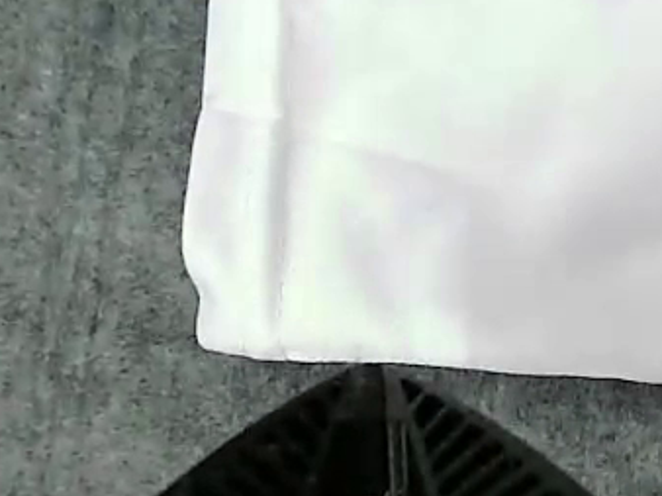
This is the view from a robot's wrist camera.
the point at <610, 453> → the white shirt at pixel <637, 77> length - 0.084 metres
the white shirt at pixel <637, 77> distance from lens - 0.180 metres
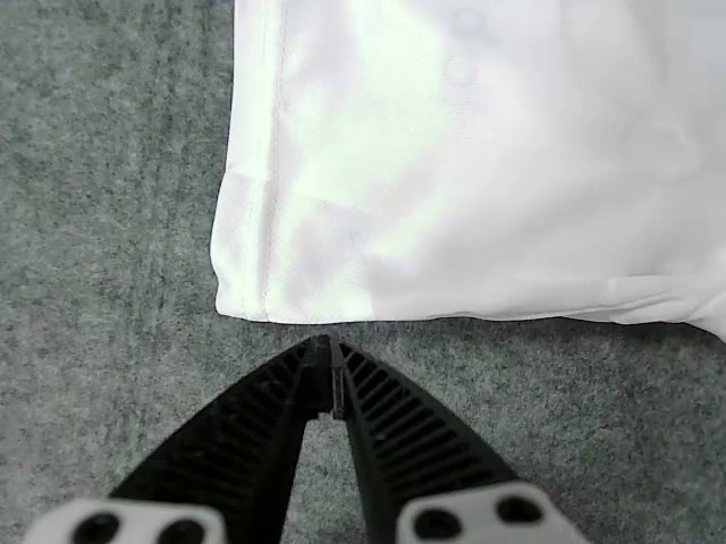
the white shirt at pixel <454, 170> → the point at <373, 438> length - 0.103 metres
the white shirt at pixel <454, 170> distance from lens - 0.170 metres
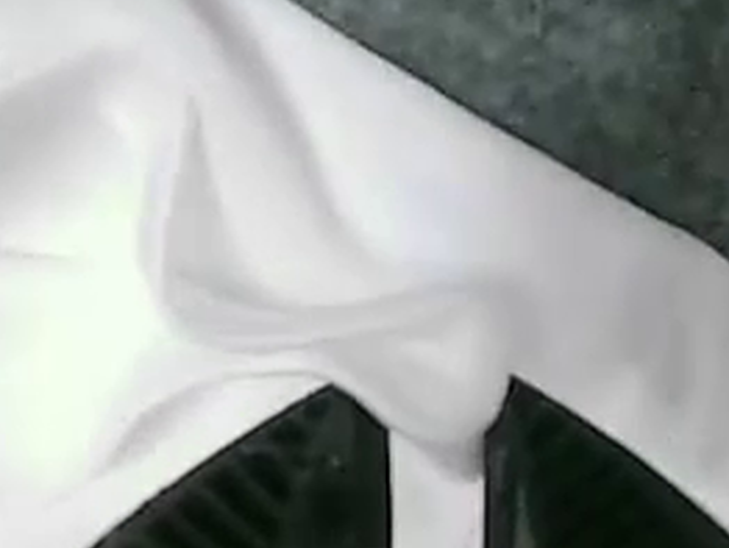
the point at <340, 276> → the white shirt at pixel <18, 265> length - 0.036 metres
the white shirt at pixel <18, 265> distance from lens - 0.142 metres
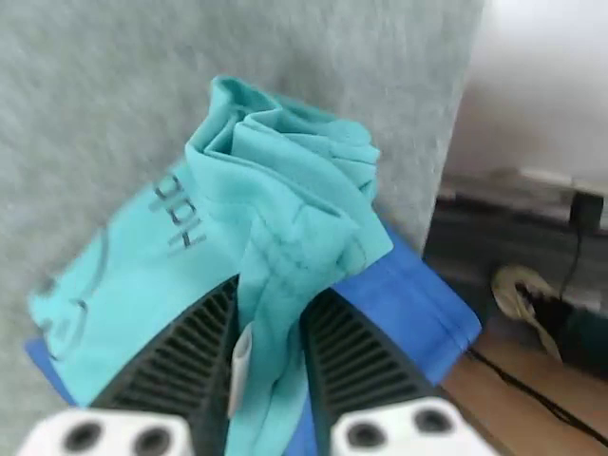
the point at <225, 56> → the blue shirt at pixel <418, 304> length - 0.162 metres
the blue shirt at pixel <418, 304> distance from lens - 0.224 metres
